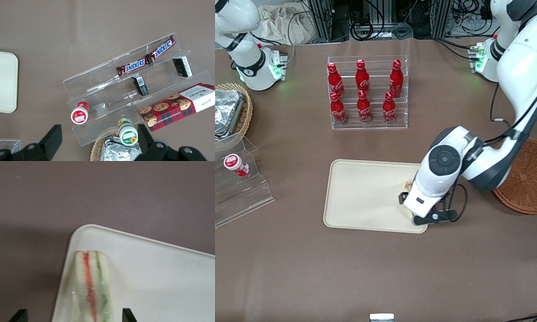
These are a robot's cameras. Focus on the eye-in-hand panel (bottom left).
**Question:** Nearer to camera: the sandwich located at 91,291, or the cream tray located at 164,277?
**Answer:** the sandwich

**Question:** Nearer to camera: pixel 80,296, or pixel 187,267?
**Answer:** pixel 80,296

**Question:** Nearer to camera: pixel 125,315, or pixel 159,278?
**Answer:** pixel 125,315

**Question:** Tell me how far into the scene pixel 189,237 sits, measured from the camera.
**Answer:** 302 millimetres

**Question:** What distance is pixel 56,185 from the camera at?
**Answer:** 265 millimetres

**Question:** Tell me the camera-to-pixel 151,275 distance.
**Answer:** 300 millimetres

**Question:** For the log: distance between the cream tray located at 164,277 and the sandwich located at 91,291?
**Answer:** 145 millimetres

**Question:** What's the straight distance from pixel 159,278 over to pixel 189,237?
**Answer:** 91 millimetres

